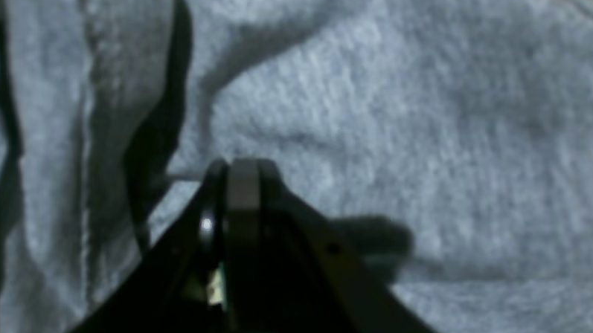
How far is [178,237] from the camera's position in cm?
8.5

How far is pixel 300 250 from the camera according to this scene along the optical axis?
85 millimetres

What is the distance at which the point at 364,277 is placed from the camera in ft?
0.248

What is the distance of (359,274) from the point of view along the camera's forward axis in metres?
0.077

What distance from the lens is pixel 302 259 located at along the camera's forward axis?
0.274 feet

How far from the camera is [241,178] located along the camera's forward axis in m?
0.101

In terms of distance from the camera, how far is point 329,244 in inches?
3.35

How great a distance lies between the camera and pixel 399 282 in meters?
0.118
